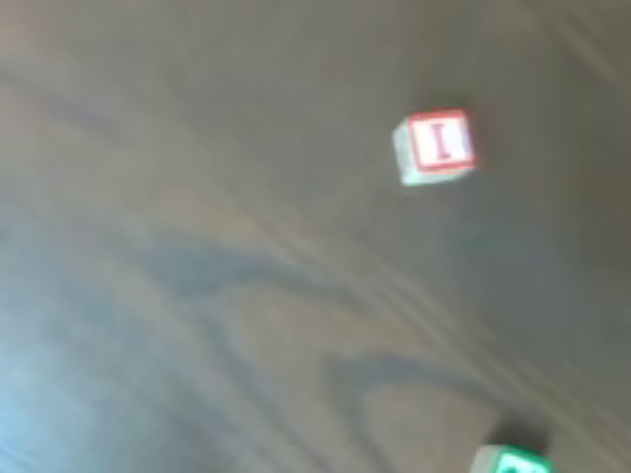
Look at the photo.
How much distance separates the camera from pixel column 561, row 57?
Around 19.9 inches.
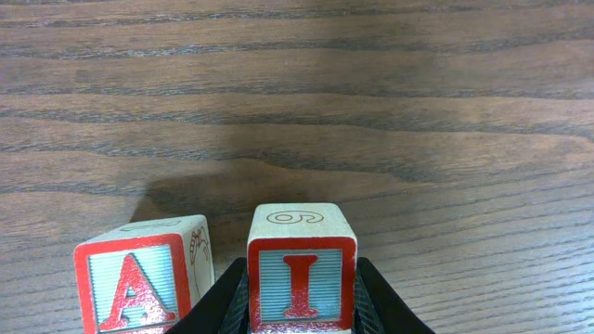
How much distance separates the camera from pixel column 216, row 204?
Around 4.5 inches.
